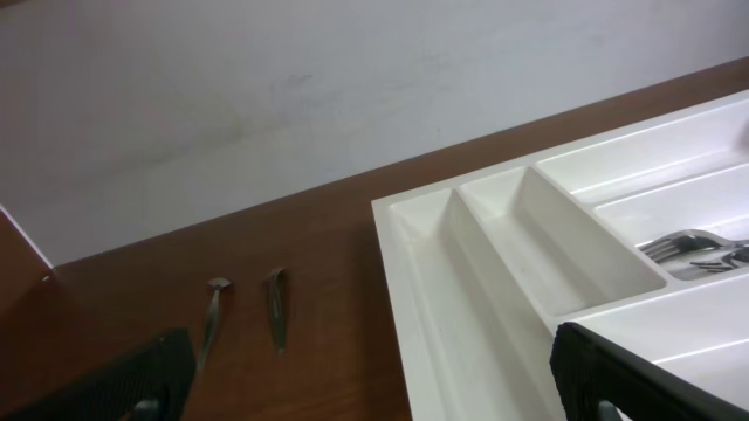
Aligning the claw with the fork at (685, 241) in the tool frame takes 258 mm right and 88 mm down.
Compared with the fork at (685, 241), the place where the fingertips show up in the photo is lower.
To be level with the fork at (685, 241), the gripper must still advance 200 mm.
